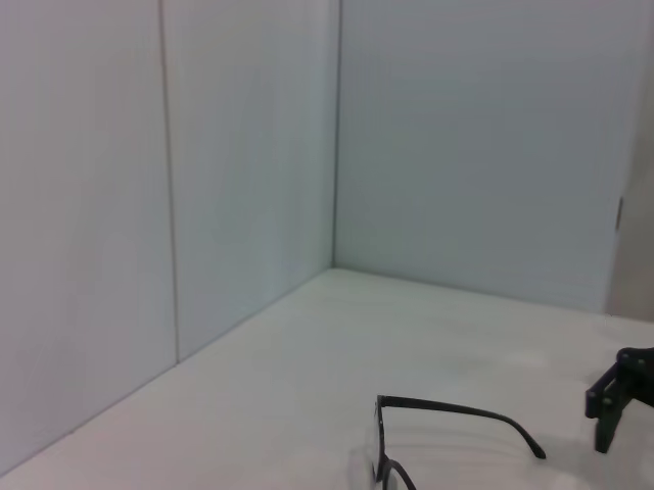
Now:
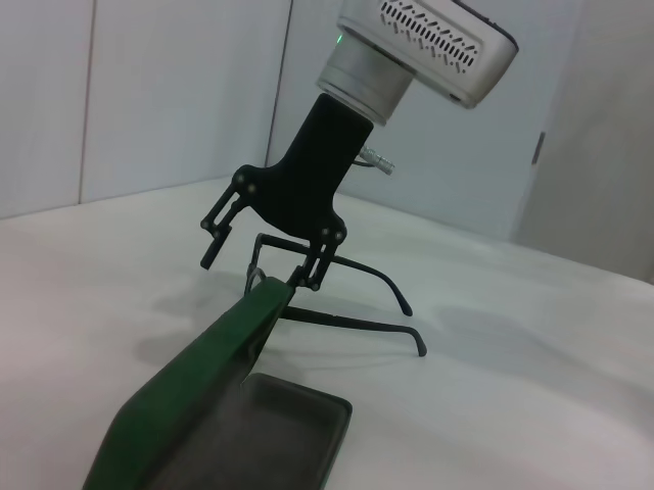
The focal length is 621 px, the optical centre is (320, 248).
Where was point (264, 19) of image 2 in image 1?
[315, 128]
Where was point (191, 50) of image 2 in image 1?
[257, 183]
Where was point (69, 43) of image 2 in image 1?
[153, 221]
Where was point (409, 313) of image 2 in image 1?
[541, 456]
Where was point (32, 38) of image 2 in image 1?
[120, 230]
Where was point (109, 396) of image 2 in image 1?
out of view
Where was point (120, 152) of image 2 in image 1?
[206, 302]
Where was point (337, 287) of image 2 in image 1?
[456, 426]
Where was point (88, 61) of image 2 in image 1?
[171, 231]
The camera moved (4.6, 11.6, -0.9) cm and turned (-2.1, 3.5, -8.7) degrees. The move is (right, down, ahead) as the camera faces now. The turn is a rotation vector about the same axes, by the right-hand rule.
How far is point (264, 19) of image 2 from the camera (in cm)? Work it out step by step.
Match in image 1: (315, 128)
Lens distortion: small
With the camera's turn undone = (315, 128) rotated by (2.1, -3.5, 8.7) degrees = (297, 102)
Disparity in y = 102 - 19 = 83 px
Pixels from centre = 102 - 248 = -146 px
Depth = (focal length * move down - pixels from centre * move ahead) / disparity = (621 * 11.6 - (-146) * (-0.9)) / 83 = (7203.6 - 131.4) / 83 = 7072.2 / 83 = 85.2 cm
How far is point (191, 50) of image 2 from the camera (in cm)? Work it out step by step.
Match in image 1: (257, 183)
Lens distortion: small
With the camera's turn undone = (257, 183) rotated by (2.1, -3.5, 8.7) degrees = (231, 148)
Disparity in y = 148 - 50 = 98 px
Pixels from centre = 148 - 248 = -100 px
Depth = (focal length * move down - pixels from centre * move ahead) / disparity = (621 * 11.6 - (-100) * (-0.9)) / 98 = (7203.6 - 90) / 98 = 7113.6 / 98 = 72.6 cm
